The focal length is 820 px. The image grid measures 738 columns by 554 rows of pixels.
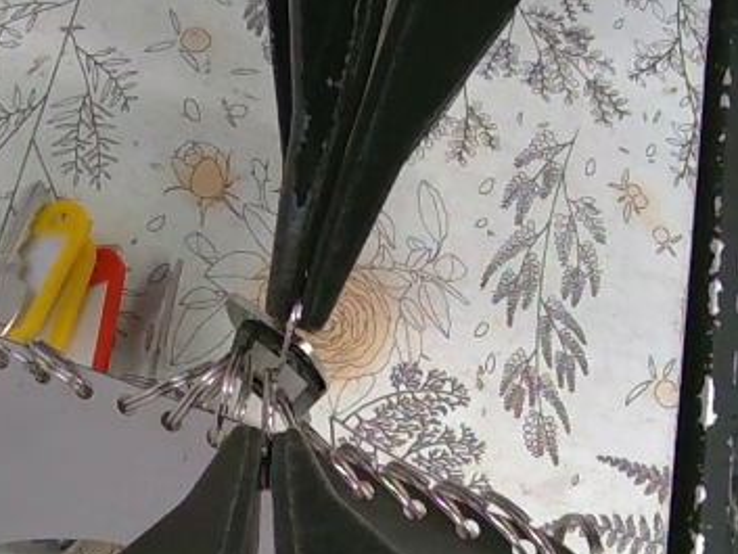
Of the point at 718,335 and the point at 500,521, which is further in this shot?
the point at 718,335

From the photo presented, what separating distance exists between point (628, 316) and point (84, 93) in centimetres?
17.5

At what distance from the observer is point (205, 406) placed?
0.500 feet

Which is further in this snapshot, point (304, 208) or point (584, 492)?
point (584, 492)

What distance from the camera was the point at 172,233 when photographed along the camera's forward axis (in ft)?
0.746

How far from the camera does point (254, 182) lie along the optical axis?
0.240 meters

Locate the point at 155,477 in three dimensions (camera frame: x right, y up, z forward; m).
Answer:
(-0.042, -0.039, 0.154)

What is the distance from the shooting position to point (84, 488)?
15.7cm

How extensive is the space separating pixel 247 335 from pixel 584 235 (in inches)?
5.47

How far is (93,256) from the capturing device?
0.211m

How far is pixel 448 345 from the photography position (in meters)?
0.234

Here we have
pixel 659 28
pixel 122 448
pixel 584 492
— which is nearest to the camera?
pixel 122 448

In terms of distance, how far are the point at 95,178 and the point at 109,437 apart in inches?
3.86

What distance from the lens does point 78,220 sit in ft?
0.714

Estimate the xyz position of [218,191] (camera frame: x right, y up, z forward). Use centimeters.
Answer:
(-4.4, 2.5, 23.6)

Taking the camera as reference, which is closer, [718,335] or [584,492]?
[584,492]

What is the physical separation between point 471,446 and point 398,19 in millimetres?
138

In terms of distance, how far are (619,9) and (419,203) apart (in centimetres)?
11.2

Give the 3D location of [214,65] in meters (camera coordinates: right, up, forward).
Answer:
(-0.048, 0.065, 0.252)

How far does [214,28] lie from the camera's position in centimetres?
25.8

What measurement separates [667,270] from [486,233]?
0.059 m

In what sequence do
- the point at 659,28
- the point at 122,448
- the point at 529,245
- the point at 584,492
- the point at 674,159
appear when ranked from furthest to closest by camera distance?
1. the point at 659,28
2. the point at 674,159
3. the point at 529,245
4. the point at 584,492
5. the point at 122,448

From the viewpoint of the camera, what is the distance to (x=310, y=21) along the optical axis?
0.116 m
